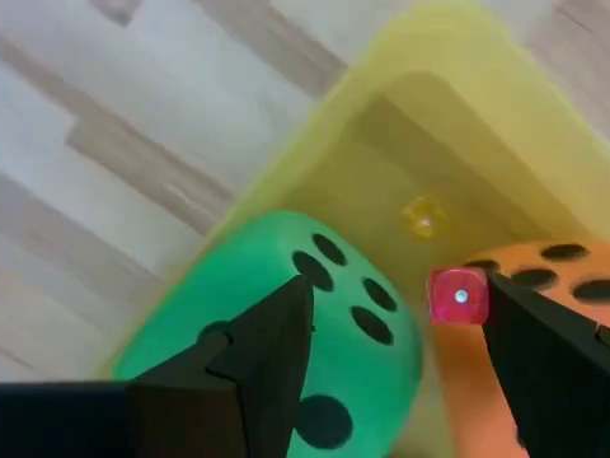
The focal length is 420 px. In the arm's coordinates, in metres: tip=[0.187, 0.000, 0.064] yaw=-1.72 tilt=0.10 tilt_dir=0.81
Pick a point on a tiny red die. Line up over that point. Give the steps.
Tiny red die: pixel (455, 305)
Where the gripper would land: (405, 216)
Offset right in the picture ~ 0.012 m
Offset up in the picture ~ 0.002 m
Picture right, in the arm's axes = (cos(yaw), sin(yaw)) = (cos(-1.72), sin(-1.72)) = (-0.149, -0.989)
Picture up, in the arm's axes = (-sin(yaw), cos(yaw)) = (0.989, -0.149)
Move = offset right * picture right + offset up * picture up = 0.012 * (-0.149, -0.989) + 0.002 * (0.989, -0.149) = (0.000, -0.012) m
Goal = tip + move = (0.187, 0.000) + (0.000, -0.012) = (0.187, -0.012) m
Distance to move = sqrt(0.000**2 + (-0.012)**2) = 0.012 m
Already lined up (within 0.02 m)? 0.012 < 0.02, so yes
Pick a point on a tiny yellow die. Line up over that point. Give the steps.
Tiny yellow die: pixel (422, 218)
Where the gripper would land: (405, 216)
Offset right in the picture ~ 0.008 m
Offset up in the picture ~ 0.000 m
Picture right, in the arm's axes = (cos(yaw), sin(yaw)) = (cos(-1.72), sin(-1.72)) = (-0.149, -0.989)
Picture up, in the arm's axes = (-sin(yaw), cos(yaw)) = (0.989, -0.149)
Move = offset right * picture right + offset up * picture up = 0.008 * (-0.149, -0.989) + 0.000 * (0.989, -0.149) = (-0.001, -0.008) m
Goal = tip + move = (0.187, 0.000) + (-0.001, -0.008) = (0.186, -0.008) m
Distance to move = sqrt((-0.001)**2 + (-0.008)**2) = 0.008 m
Already lined up (within 0.02 m)? 0.008 < 0.02, so yes
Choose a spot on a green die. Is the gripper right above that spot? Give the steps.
Green die: pixel (356, 369)
Where the gripper would land: (405, 216)
Offset right in the picture ~ -0.013 m
Offset up in the picture ~ -0.022 m
Picture right, in the arm's axes = (cos(yaw), sin(yaw)) = (cos(-1.72), sin(-1.72)) = (-0.149, -0.989)
Picture up, in the arm's axes = (-sin(yaw), cos(yaw)) = (0.989, -0.149)
Move = offset right * picture right + offset up * picture up = -0.013 * (-0.149, -0.989) + (-0.022) * (0.989, -0.149) = (-0.020, 0.016) m
Goal = tip + move = (0.187, 0.000) + (-0.020, 0.016) = (0.167, 0.016) m
Distance to move = sqrt((-0.020)**2 + 0.016**2) = 0.026 m
Lined up (within 0.02 m)? 0.026 >= 0.02, so no
